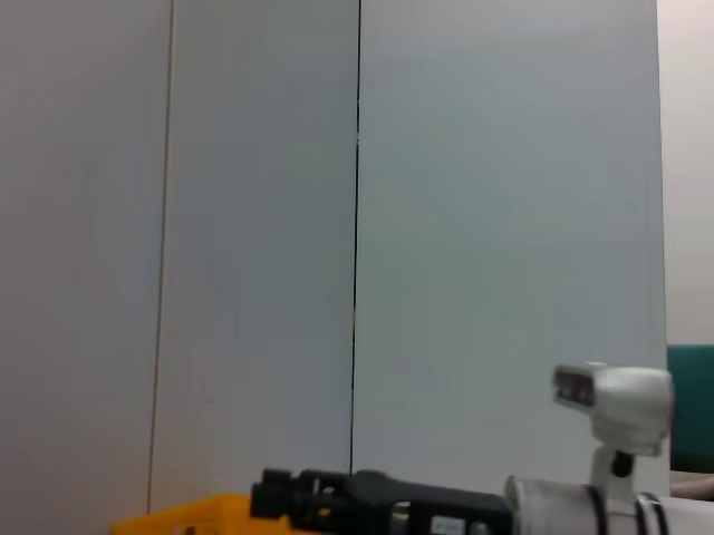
**Of point (681,416) and point (203,26), which one is farther from the camera? Format: JSON**
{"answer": "point (681,416)"}

**Which one is closer to the lens, point (408,42) or point (671,31), in this image? Format: JSON**
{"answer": "point (408,42)"}

**Find which of point (335,359) and point (249,406) lies farther from the camera. Format: JSON**
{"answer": "point (335,359)"}

**What's the distance to point (661,262) from the camera position (millimeters)? Format: JSON**
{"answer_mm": 803}

**Point (671,31) is how far from point (681,416) (millimeters)? Format: JSON**
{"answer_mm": 1514}

